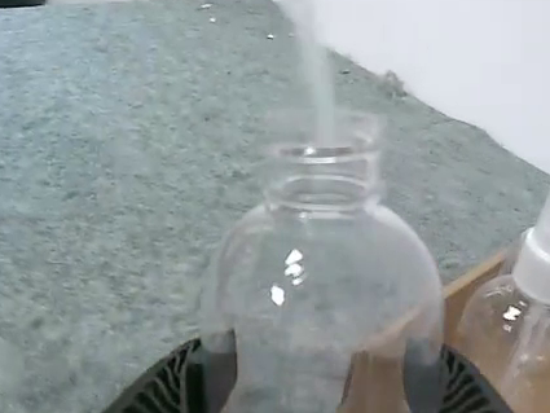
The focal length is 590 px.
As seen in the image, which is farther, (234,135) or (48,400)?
(234,135)

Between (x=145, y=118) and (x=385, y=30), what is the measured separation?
237 mm

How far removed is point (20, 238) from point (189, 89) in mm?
196

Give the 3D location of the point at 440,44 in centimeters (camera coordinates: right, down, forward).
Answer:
(13.9, -13.6, 49.2)

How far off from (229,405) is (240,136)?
31.9 cm

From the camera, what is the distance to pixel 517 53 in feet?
1.45

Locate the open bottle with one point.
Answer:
[321, 307]

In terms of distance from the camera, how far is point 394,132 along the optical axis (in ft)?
1.54

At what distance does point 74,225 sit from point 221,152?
0.12 metres

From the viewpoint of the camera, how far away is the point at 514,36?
0.44 metres

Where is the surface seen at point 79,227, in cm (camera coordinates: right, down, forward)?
(-10.9, 1.2, 33.6)

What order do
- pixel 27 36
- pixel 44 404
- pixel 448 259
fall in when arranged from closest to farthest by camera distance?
pixel 44 404
pixel 448 259
pixel 27 36

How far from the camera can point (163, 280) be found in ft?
1.01

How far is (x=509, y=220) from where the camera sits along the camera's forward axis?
0.40 metres

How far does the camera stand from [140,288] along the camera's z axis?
0.996 feet

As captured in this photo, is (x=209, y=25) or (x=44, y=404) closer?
(x=44, y=404)

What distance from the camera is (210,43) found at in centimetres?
54.1

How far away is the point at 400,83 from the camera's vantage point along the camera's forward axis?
531 mm
